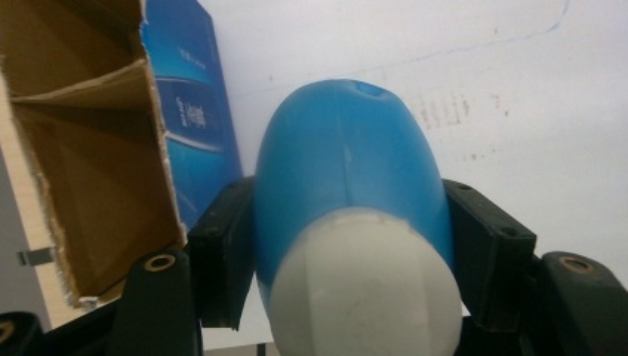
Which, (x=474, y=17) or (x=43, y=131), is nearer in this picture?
(x=43, y=131)

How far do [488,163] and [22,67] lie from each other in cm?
41.7

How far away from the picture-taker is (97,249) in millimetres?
248

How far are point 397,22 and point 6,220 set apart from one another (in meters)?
0.548

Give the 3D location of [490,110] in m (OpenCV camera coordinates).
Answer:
(0.192, -0.074, 0.348)

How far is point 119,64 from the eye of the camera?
0.325 metres

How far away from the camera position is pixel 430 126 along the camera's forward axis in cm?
35.2

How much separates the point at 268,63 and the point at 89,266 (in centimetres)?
25.5

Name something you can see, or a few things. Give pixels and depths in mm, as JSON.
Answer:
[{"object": "box", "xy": [95, 169], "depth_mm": 264}, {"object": "white cap", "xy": [366, 289], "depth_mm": 59}]

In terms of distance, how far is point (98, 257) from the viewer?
0.812ft

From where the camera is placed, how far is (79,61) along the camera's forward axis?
26.9 centimetres

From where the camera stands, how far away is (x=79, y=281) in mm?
226

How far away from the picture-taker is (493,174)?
1.168 ft

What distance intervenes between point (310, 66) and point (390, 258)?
12.77 inches

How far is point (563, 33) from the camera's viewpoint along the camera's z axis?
1.111 feet

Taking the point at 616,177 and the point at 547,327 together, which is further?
the point at 616,177

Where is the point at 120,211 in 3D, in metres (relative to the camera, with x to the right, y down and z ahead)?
(-0.173, 0.029, 0.285)

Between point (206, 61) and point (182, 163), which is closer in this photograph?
point (182, 163)
